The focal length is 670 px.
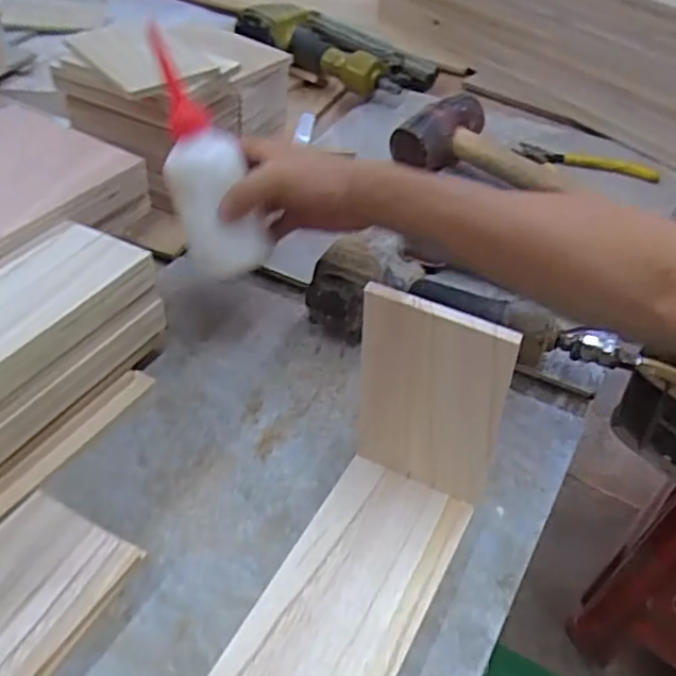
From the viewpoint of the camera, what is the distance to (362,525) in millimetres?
438

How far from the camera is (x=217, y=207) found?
0.482m

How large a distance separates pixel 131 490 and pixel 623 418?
1.740ft

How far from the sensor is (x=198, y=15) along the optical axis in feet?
3.608

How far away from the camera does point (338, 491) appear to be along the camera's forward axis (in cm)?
45.5

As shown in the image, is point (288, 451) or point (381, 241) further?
point (381, 241)

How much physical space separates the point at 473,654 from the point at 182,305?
14.59 inches

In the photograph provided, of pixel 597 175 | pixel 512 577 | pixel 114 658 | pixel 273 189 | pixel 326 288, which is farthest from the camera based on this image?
pixel 597 175

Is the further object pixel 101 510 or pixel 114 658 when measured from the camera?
pixel 101 510

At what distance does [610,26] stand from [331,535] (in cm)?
63.4

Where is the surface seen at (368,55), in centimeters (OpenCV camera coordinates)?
(3.8, -35.7, 85.0)

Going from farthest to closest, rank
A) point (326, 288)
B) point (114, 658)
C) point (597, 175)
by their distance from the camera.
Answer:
point (597, 175)
point (326, 288)
point (114, 658)

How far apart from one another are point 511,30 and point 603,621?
82.0cm

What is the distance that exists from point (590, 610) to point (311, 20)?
3.059ft

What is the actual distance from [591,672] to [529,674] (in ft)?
2.152

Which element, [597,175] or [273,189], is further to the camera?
[597,175]

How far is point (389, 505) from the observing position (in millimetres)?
451

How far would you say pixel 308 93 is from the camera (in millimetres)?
884

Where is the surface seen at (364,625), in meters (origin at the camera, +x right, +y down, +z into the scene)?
(0.015, 0.164, 0.384)

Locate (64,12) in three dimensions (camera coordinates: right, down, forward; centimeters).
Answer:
(-42.3, -50.4, 103.9)

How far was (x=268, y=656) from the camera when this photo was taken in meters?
0.370

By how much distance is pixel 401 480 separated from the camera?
46.3 centimetres

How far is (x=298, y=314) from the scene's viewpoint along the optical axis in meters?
0.593
